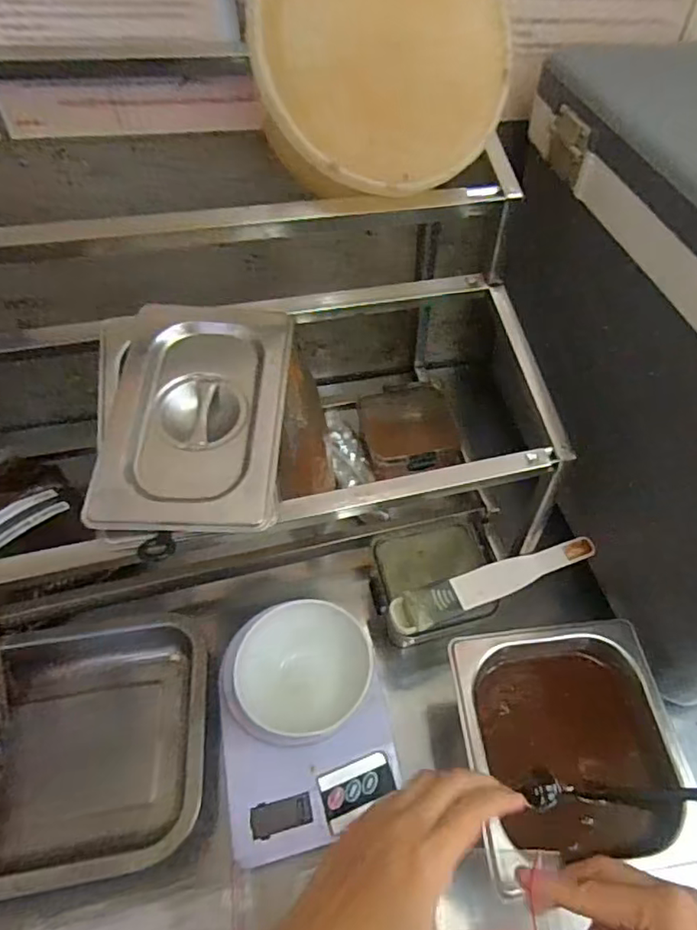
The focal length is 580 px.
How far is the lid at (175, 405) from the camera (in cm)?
40.5
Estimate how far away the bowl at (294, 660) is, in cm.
50.1
